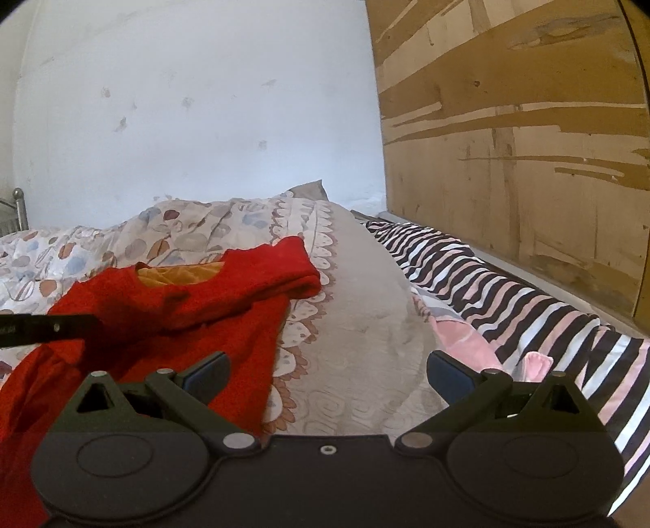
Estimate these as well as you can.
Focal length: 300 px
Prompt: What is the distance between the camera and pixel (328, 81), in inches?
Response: 51.5 in or so.

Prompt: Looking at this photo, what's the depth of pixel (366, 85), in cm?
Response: Depth: 133.7 cm.

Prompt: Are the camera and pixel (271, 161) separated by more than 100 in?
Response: No

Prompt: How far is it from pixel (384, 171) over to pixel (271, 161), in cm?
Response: About 57.9 cm, straight-line.

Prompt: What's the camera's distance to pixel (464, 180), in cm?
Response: Pixel (464, 180) sits about 81.8 cm away.

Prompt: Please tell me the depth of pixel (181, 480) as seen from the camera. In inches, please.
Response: Estimated at 1.6 in.

